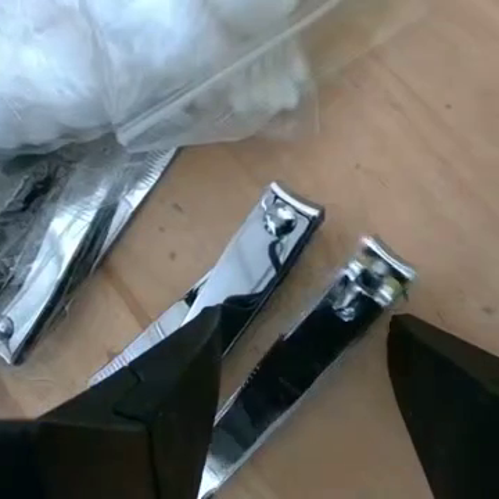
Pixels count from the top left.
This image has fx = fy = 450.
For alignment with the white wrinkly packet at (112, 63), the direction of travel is left.
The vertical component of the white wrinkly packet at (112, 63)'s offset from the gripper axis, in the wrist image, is 6 cm up.
